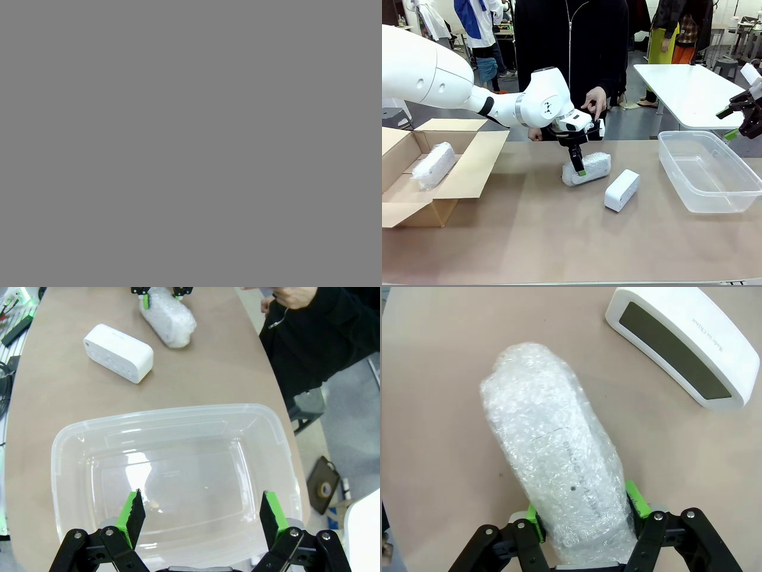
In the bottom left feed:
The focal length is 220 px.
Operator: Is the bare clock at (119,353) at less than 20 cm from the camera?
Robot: No.
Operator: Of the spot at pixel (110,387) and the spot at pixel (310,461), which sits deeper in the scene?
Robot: The spot at pixel (310,461).
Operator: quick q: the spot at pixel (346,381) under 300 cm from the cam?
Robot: Yes.
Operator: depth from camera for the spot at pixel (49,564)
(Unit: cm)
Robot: 26.8 cm.
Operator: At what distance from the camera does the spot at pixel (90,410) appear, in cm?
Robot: 37.0 cm.
